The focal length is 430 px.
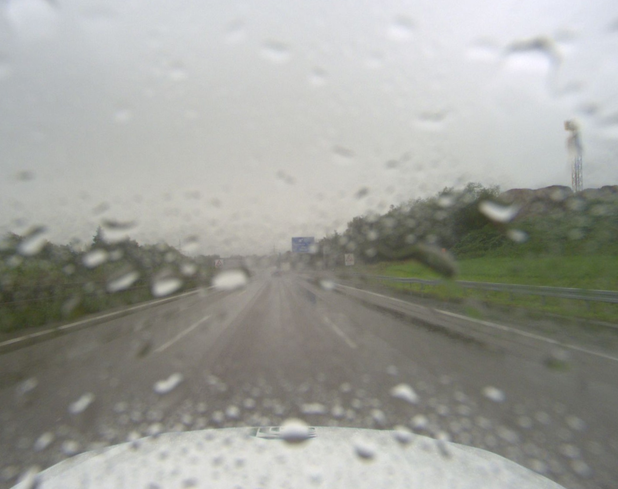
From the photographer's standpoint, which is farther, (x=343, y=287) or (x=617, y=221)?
(x=343, y=287)

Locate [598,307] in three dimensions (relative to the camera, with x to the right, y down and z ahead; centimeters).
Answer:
(821, 182, 1289)

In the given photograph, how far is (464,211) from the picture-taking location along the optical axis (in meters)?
65.4

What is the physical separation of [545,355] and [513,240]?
52.1 meters

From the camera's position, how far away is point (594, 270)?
65.6 feet

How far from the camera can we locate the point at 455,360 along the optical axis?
694cm

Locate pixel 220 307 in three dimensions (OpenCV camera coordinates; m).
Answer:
(-13.68, 9.39, 63.07)

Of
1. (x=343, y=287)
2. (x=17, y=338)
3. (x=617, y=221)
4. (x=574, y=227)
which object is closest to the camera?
(x=17, y=338)

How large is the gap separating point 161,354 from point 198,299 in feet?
187

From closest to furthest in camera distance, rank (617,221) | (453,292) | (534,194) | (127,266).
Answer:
(127,266) → (453,292) → (617,221) → (534,194)

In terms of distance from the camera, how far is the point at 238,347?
806 centimetres

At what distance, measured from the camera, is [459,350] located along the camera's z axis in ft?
25.3

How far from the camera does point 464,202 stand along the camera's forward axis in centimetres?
6508

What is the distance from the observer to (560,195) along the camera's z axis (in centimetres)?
7126

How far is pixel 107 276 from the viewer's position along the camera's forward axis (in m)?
19.4

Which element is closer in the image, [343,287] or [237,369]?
[237,369]

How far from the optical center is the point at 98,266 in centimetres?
1924

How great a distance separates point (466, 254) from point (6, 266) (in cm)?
5449

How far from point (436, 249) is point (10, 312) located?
68061mm

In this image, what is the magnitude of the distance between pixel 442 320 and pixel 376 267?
4850 cm

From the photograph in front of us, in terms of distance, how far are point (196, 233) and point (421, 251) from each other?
1478 inches

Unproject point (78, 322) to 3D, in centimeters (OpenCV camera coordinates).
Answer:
(-703, 233, 1225)

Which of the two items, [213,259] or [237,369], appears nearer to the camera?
[237,369]
